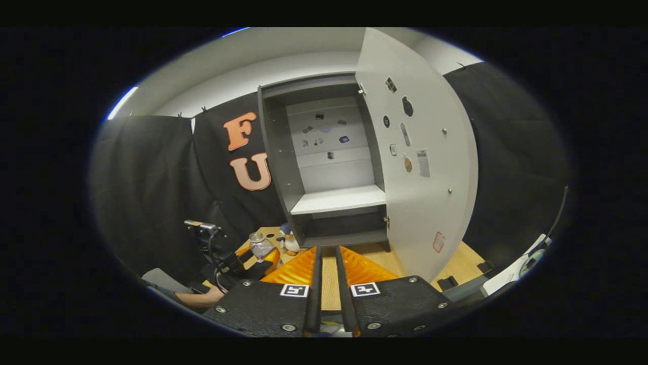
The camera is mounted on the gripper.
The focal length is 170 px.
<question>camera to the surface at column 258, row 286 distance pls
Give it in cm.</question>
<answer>The depth is 7.1 cm.</answer>
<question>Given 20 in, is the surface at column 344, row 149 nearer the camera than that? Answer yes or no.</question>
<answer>no</answer>
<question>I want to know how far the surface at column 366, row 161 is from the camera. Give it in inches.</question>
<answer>That's 36.2 in.</answer>
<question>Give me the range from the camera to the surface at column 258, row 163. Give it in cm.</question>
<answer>Its depth is about 104.5 cm.</answer>
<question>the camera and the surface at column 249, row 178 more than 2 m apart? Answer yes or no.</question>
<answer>no</answer>
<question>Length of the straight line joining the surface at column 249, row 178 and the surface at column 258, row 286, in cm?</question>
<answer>Estimated: 114.4 cm.</answer>
